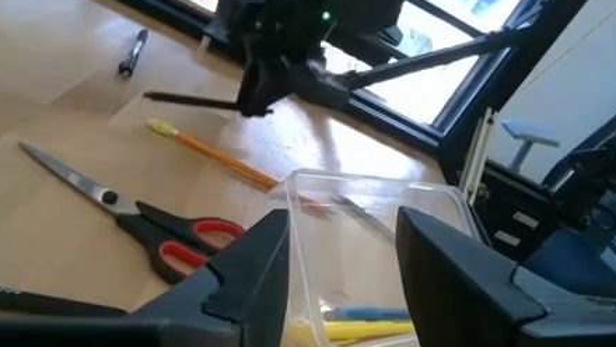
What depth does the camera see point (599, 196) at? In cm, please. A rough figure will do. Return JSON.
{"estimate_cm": 77}
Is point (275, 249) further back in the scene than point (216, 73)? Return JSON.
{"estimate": false}
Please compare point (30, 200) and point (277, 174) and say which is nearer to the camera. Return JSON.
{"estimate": "point (30, 200)"}
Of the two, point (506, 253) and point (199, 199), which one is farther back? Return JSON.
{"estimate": "point (506, 253)"}
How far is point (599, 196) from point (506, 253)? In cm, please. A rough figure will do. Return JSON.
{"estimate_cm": 18}
